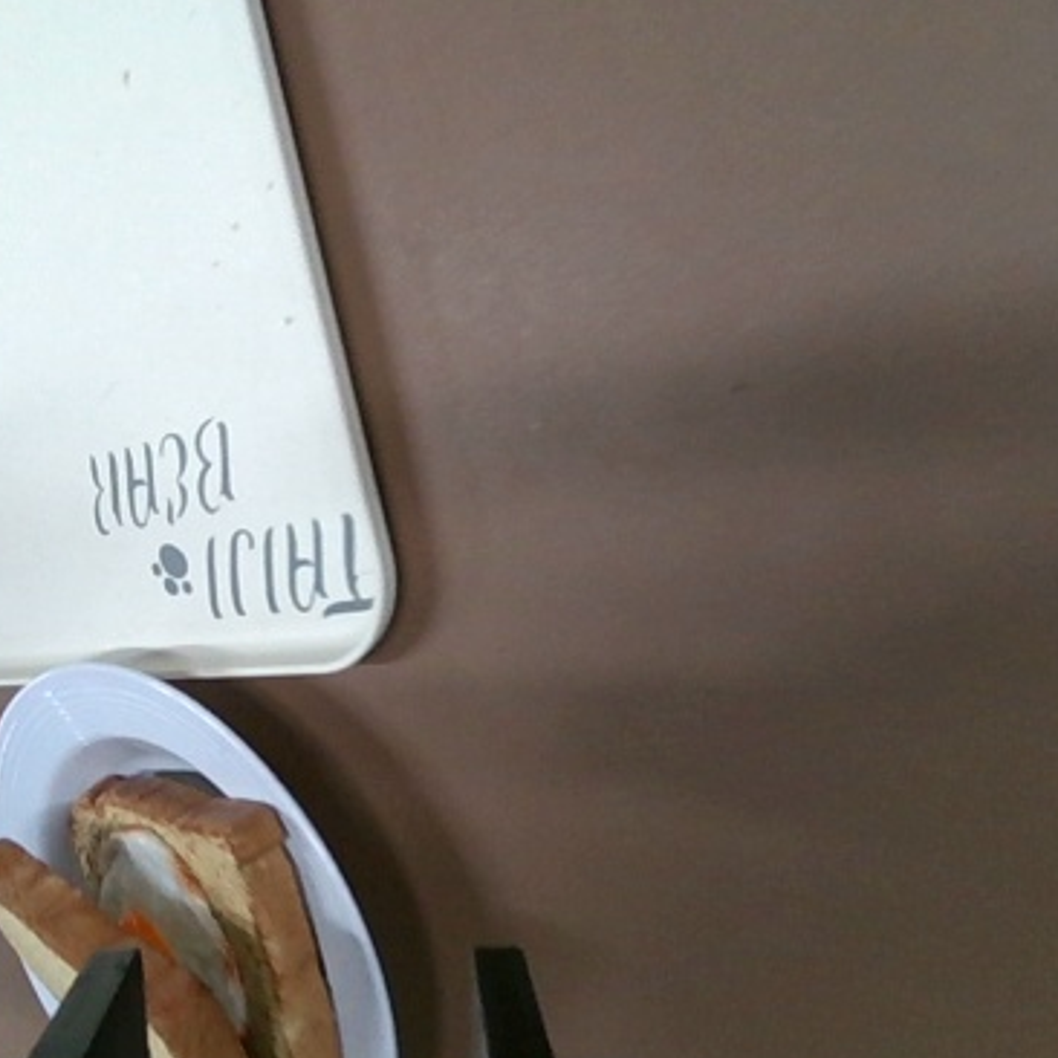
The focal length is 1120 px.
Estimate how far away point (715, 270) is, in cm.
25.6
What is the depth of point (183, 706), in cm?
36.7
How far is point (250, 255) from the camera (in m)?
0.34
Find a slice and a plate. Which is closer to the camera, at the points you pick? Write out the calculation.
Slice: pixel (229, 839), depth: about 34.4 cm
Plate: pixel (79, 724), depth: about 41.8 cm
Compare the depths: 34.4 < 41.8
Answer: slice
